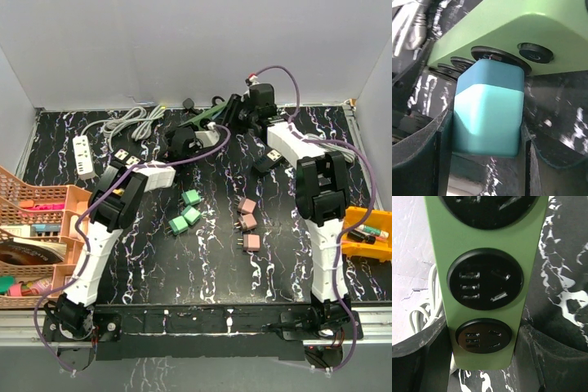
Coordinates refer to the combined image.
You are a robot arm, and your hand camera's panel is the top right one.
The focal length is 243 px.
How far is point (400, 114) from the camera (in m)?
0.19
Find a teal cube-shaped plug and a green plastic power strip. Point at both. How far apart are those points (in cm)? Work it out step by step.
Teal cube-shaped plug: at (487, 109), depth ≈ 12.2 cm
Green plastic power strip: at (540, 11), depth ≈ 9.0 cm
Offset across the image ≈ 4.5 cm
Depth offset = 12.2 - 9.0 = 3.2 cm
Straight-line distance = √(offset across the image² + depth offset²) = √(4.5² + 3.2²) = 5.5 cm
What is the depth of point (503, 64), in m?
0.13
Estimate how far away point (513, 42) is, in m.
0.12
